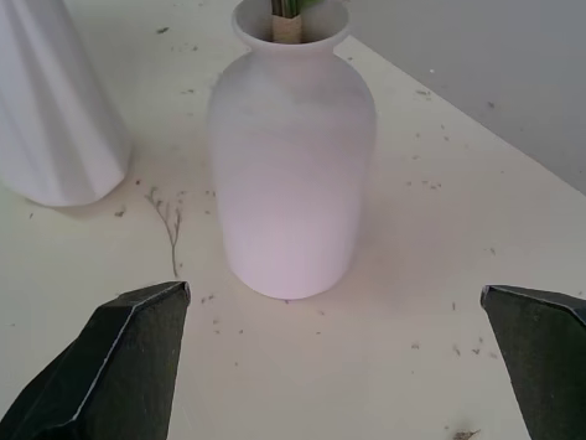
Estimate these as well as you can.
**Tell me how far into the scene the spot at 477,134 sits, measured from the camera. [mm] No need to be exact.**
368 mm

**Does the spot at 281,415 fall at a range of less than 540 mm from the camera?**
yes

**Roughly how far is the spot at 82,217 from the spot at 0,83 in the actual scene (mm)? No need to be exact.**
87 mm

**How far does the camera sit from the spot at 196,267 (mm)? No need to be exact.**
279 mm

